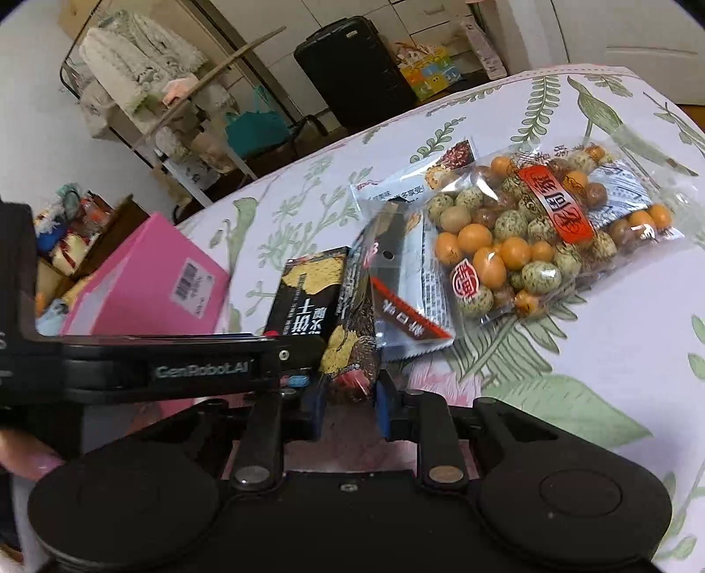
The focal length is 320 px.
Is the black suitcase seen at <353, 71> located more distant from the camera compared to the clothes rack seen at <213, 72>? (Y/N)
Y
So how far away from us is the spot at pixel <510, 421> in this picture (cm)? Reply in plain English.
The camera's distance to the spot at pixel <510, 421> comes out to 8.1 cm.
Farther one, the spot at pixel <176, 259> or the spot at pixel <315, 96>? Reply in plain English.
Comparing the spot at pixel <176, 259> with the spot at pixel <315, 96>, the object at greater depth is the spot at pixel <315, 96>.
Which is farther out, the spot at pixel <235, 79> or the spot at pixel <447, 475>? Reply in plain English.
Checking the spot at pixel <235, 79> against the spot at pixel <447, 475>, the farther from the camera turns out to be the spot at pixel <235, 79>.
